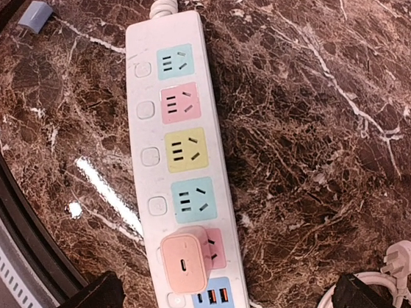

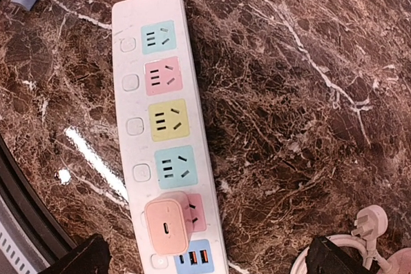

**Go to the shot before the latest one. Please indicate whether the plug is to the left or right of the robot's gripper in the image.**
Right.

